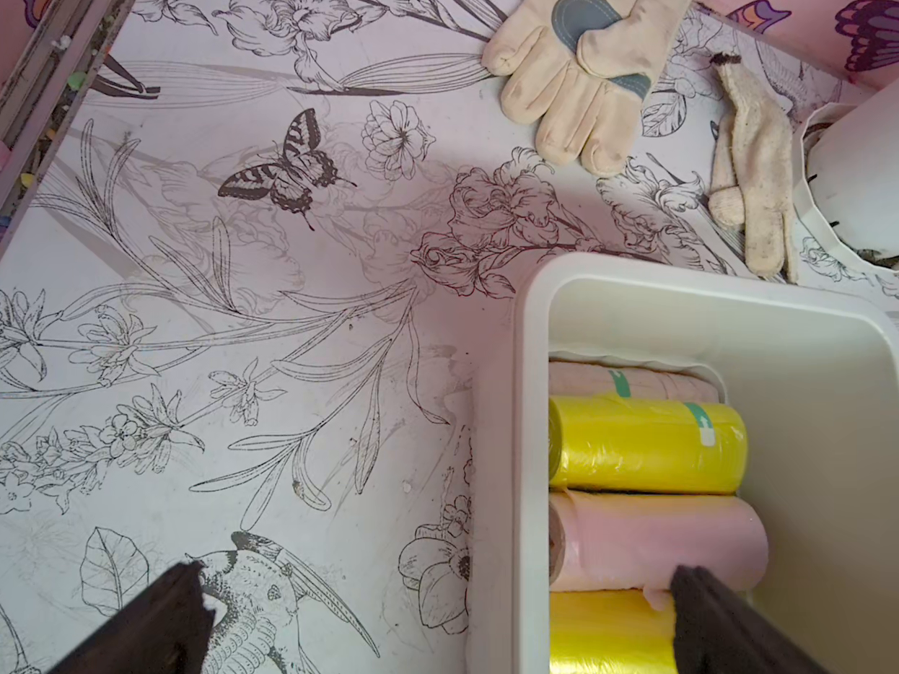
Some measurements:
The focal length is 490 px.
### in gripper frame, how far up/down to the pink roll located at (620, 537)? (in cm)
11.5 cm down

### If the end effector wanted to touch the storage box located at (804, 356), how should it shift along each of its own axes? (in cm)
20.8 cm right, then 5.5 cm down, then 17.7 cm forward

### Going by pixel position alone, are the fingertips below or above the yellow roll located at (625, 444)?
below

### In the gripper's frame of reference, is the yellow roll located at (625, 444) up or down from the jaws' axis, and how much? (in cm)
8.7 cm down

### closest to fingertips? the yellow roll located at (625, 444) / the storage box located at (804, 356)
the yellow roll

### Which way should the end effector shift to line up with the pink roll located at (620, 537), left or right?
right

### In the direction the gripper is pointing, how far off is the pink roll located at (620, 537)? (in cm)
approximately 11.0 cm

